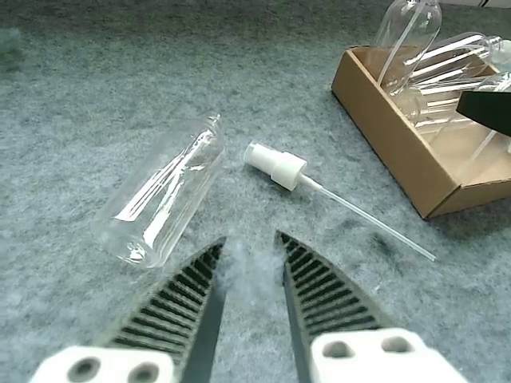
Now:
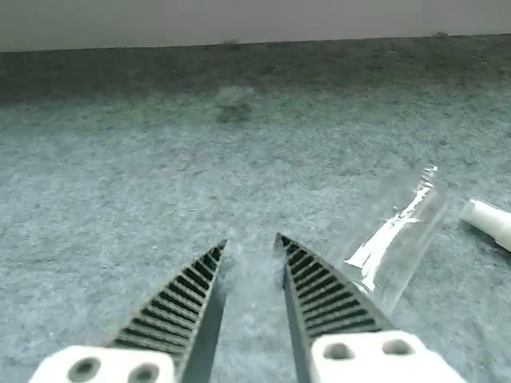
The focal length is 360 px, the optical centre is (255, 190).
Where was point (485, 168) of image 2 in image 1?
[268, 115]
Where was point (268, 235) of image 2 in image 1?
[42, 201]
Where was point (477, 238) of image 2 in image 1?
[258, 177]
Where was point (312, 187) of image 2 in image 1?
[98, 144]
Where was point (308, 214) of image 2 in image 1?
[92, 172]
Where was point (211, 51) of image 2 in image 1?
out of view
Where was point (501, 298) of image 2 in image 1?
[273, 226]
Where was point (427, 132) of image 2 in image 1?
[221, 82]
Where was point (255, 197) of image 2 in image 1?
[25, 160]
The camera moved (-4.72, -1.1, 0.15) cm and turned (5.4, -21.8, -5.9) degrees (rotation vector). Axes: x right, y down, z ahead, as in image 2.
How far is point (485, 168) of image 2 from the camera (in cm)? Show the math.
Same point in image 1: (268, 115)
Lens distortion: small
Corrected for the turn = (268, 115) rotated by (-5.4, 21.8, 5.9) degrees = (420, 154)
Parallax in x = 420 − 485 = -65 px
Pixels from centre = 420 − 255 = 165 px
Depth = (focal length × move right − pixels from centre × move ahead) ÷ parallax = (360 × (-4.72) − 165 × 0.15) ÷ (-65) = (-1699.2 − 24.75) ÷ (-65) = -1723.95 ÷ (-65) = 26.5 cm
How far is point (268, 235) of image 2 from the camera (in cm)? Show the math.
Same point in image 1: (42, 201)
Lens distortion: small
Corrected for the turn = (42, 201) rotated by (-5.4, 21.8, 5.9) degrees = (197, 219)
Parallax in x = 197 − 268 = -71 px
Pixels from centre = 197 − 255 = -58 px
Depth = (focal length × move right − pixels from centre × move ahead) ÷ parallax = (360 × (-4.72) − (-58) × 0.15) ÷ (-71) = (-1699.2 − (-8.7)) ÷ (-71) = -1690.5 ÷ (-71) = 23.8 cm
